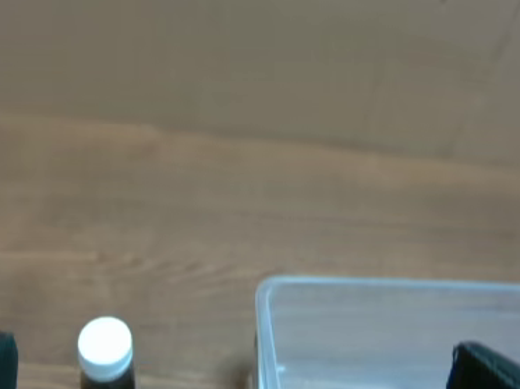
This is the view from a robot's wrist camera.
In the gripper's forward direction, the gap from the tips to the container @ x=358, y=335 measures 0.21 m.
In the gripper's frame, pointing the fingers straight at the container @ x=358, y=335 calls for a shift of 0.10 m right and 0.19 m down.
